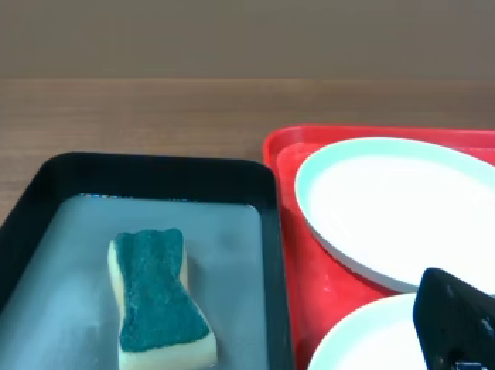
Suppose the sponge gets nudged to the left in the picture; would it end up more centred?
No
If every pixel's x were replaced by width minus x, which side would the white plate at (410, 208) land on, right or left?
Left
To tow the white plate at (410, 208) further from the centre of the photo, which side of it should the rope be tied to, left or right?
Right
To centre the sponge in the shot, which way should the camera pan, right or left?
Left
